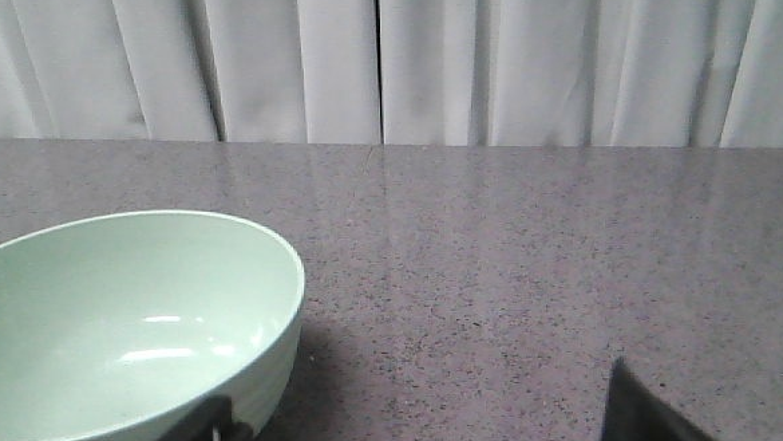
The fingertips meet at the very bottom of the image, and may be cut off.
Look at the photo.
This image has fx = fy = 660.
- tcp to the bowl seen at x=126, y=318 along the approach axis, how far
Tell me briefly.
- 27.8 cm forward.
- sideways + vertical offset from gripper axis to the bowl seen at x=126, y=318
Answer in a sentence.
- The gripper should go 18.3 cm left and 11.2 cm down.
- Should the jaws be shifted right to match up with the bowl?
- no
